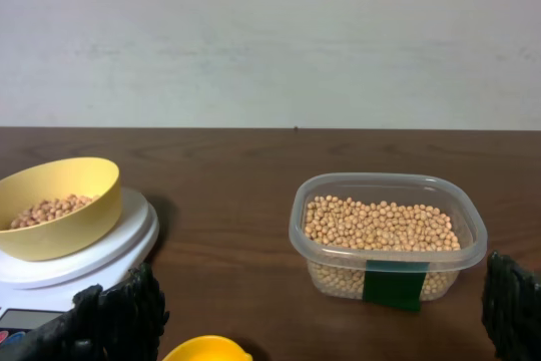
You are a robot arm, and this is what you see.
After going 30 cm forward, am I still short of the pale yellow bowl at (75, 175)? No
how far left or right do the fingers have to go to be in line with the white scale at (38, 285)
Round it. Left by 23 cm
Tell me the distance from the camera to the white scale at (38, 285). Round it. 27 cm
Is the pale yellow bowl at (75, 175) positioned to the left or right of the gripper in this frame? Left
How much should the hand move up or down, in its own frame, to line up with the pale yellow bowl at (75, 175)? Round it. Down by 7 cm
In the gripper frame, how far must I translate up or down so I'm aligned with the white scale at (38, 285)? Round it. Down by 12 cm
